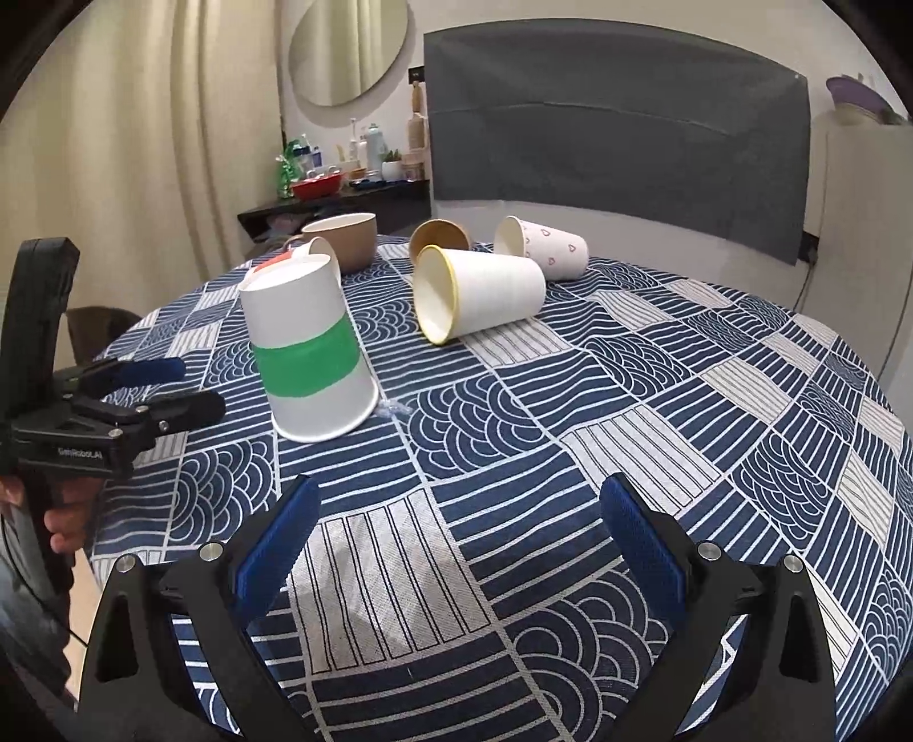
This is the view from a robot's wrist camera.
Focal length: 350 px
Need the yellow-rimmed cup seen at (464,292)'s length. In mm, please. 105 millimeters.
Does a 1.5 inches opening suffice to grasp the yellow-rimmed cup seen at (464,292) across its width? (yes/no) No.
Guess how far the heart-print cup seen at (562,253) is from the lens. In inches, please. Estimated at 13.4 inches.
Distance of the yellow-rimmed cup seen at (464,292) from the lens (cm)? That's 23.1 centimeters.
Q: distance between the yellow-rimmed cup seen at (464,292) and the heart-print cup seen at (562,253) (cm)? approx 17.0 centimeters
